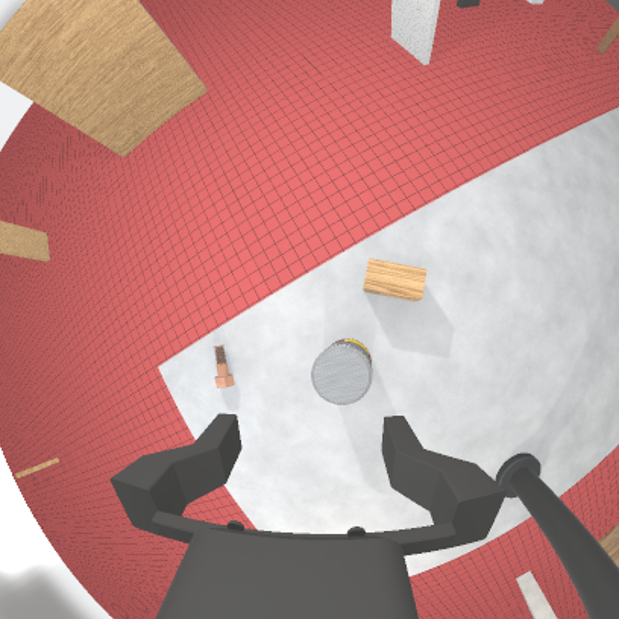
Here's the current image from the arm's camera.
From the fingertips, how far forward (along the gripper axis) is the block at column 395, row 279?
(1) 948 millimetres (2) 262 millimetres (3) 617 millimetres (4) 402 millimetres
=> 2
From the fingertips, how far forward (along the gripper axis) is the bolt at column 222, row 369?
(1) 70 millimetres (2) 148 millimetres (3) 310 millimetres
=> 3
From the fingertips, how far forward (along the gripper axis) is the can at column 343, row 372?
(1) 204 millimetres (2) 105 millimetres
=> 1
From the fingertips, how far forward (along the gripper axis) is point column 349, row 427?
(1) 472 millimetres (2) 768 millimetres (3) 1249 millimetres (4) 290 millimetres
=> 4
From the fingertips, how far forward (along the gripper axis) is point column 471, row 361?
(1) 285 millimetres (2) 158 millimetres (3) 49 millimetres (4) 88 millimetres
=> 1
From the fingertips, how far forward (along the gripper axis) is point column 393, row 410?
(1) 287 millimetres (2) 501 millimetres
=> 1
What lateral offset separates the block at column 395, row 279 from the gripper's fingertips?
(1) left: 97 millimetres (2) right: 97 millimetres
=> 2
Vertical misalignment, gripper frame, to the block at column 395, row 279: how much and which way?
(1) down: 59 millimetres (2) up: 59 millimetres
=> 2
